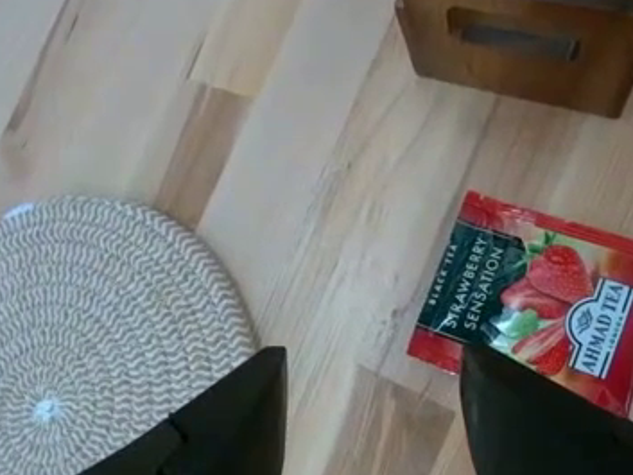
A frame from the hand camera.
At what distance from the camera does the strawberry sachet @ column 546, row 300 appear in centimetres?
20.1 cm.
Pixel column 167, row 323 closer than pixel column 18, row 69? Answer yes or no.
Yes.
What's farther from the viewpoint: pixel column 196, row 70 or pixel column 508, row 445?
Pixel column 196, row 70.
